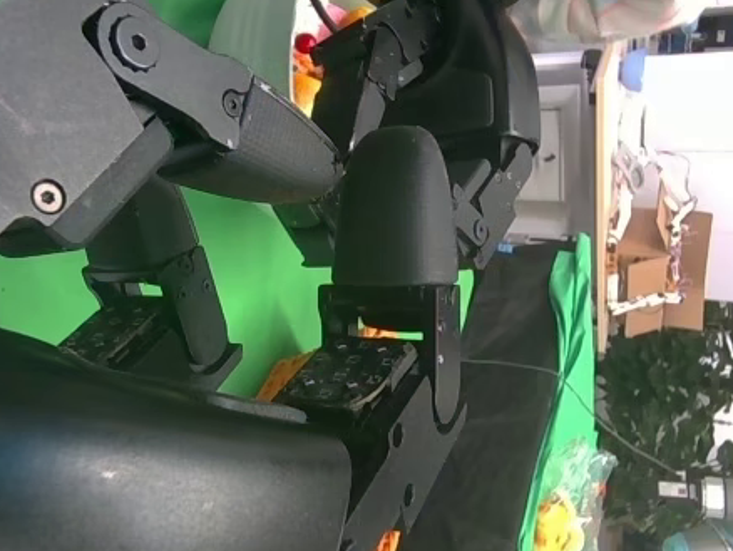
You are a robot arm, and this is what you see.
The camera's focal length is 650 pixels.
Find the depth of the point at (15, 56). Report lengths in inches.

Maybe 3.6 in.

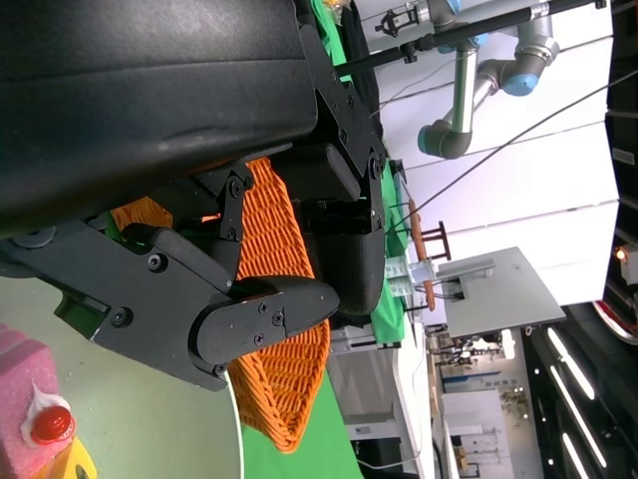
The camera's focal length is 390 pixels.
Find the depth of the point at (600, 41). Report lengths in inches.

Maybe 61.0 in.

